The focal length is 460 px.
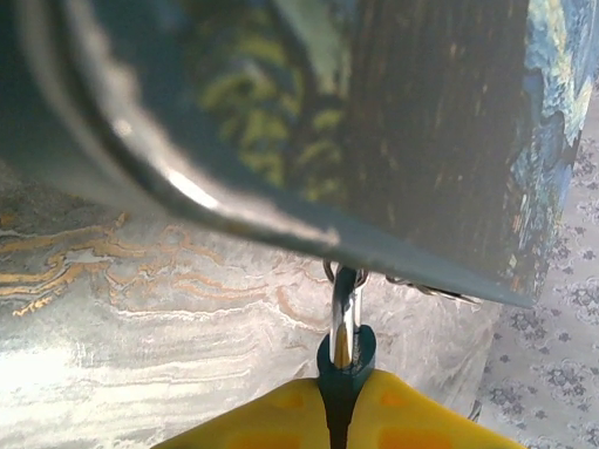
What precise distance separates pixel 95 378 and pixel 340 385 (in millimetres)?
69

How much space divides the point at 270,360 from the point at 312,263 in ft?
0.14

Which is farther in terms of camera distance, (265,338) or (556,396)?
(556,396)

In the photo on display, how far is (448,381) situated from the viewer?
1.443 feet

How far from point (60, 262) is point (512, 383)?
26.64 inches

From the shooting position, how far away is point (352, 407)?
0.08 meters

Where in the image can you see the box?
(419, 104)

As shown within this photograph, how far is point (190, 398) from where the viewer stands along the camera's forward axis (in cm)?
14.7

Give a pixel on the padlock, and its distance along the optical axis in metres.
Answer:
(339, 361), 0.088 metres

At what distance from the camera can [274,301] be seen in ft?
0.56

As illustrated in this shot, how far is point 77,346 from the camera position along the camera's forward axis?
4.38 inches

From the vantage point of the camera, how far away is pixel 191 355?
5.62 inches

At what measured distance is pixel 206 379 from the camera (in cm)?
15.1

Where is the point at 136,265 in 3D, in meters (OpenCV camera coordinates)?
(-0.041, 0.010, 0.119)

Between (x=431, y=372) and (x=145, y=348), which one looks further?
(x=431, y=372)

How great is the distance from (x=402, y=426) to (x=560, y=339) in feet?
2.11

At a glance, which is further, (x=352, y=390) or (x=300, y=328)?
(x=300, y=328)

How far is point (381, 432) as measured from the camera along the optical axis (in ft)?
0.22

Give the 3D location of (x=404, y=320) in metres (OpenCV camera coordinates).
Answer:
(0.068, 0.062, 0.292)
